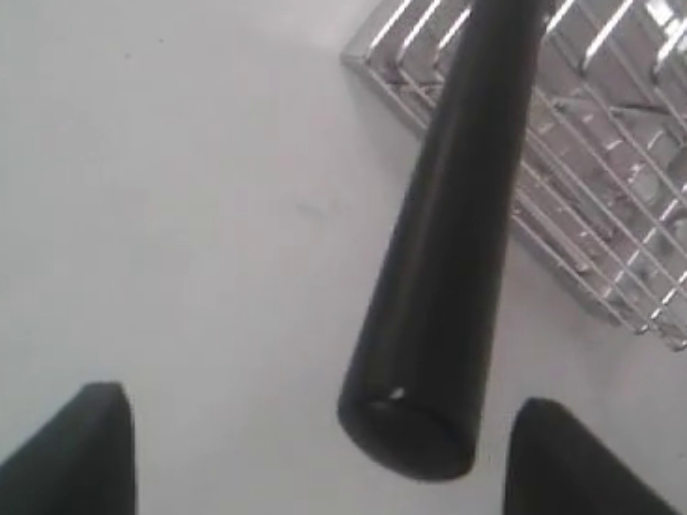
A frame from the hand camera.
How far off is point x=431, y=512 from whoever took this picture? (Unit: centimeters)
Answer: approximately 33.7 centimeters
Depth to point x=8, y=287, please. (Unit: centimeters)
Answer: approximately 25.3 centimeters
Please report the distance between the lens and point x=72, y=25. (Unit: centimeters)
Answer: approximately 24.9 centimeters
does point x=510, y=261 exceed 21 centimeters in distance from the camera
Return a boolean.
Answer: true
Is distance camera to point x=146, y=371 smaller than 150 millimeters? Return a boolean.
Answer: false
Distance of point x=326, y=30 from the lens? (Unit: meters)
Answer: approximately 0.285 meters
